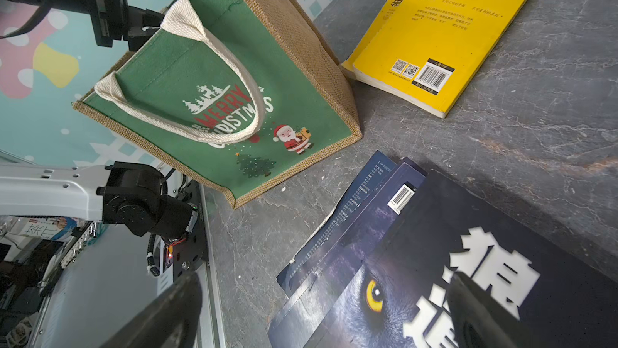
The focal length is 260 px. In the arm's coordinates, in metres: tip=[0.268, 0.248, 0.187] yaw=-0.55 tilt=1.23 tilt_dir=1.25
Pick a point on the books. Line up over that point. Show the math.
Books: pixel (583, 282)
Spot straight below the gripper: (425, 335)
Offset right in the image ≈ 0.100 m
Offset up in the image ≈ 0.021 m
Image right, in the arm's axes = (cos(yaw), sin(yaw)) = (cos(-0.55), sin(-0.55)) = (0.853, -0.523)
Image up, in the arm's axes = (-sin(yaw), cos(yaw)) = (0.523, 0.853)
Move = offset right · image right + offset up · image up = 0.100 · (0.853, -0.523) + 0.021 · (0.523, 0.853) = (0.096, -0.034) m
Goal = tip + move = (0.268, 0.248) + (0.096, -0.034) = (0.364, 0.214) m
Distance to move = √(0.096² + (-0.034)²) = 0.102 m
Already lined up (within 0.02 m)? 0.102 ≥ 0.02, so no
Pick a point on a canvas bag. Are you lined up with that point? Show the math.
Canvas bag: pixel (161, 81)
Spot straight below the gripper: (425, 335)
Offset right in the image ≈ -0.184 m
Offset up in the image ≈ 0.199 m
Image right, in the arm's axes = (cos(yaw), sin(yaw)) = (cos(-0.55), sin(-0.55)) = (0.853, -0.523)
Image up, in the arm's axes = (-sin(yaw), cos(yaw)) = (0.523, 0.853)
Move = offset right · image right + offset up · image up = -0.184 · (0.853, -0.523) + 0.199 · (0.523, 0.853) = (-0.053, 0.266) m
Goal = tip + move = (0.268, 0.248) + (-0.053, 0.266) = (0.215, 0.514) m
Distance to move = √((-0.053)² + 0.266²) = 0.271 m
Lined up (within 0.02 m)? 0.271 ≥ 0.02, so no
